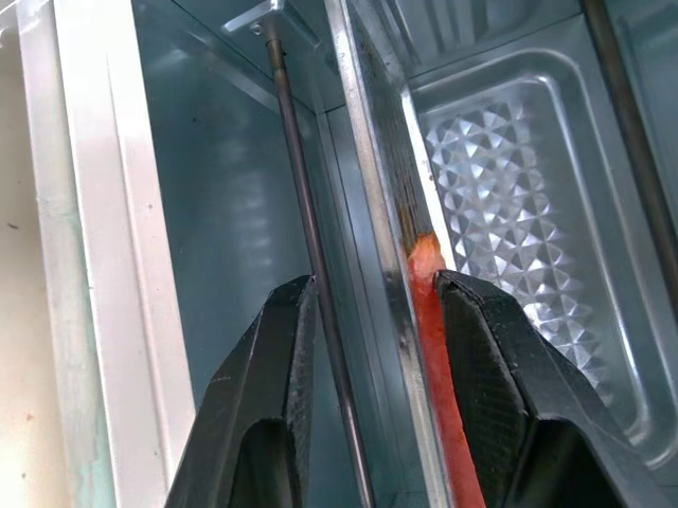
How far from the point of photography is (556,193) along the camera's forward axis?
0.809 ft

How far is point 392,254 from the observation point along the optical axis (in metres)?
0.10

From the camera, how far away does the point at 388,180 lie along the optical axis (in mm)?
100

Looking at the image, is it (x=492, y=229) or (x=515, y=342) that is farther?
(x=492, y=229)

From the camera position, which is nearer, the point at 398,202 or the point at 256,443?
the point at 256,443

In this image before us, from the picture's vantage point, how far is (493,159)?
25.7 centimetres

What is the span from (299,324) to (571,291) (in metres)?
0.22

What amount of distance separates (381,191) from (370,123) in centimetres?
1.7

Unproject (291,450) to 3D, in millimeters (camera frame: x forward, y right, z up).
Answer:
(61, -6, -29)

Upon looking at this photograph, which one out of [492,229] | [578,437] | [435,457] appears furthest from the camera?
[492,229]

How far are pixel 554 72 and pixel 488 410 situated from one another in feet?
0.80

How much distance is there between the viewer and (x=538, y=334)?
6.9 centimetres

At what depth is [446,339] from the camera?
0.337ft

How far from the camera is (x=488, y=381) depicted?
0.225ft

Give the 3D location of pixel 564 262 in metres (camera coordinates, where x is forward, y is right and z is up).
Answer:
(0.244, 0.136, -0.005)

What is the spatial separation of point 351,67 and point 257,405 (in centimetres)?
8.3

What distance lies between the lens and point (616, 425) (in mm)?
57

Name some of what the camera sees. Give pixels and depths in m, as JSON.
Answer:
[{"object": "sausage", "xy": [431, 319], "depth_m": 0.106}]
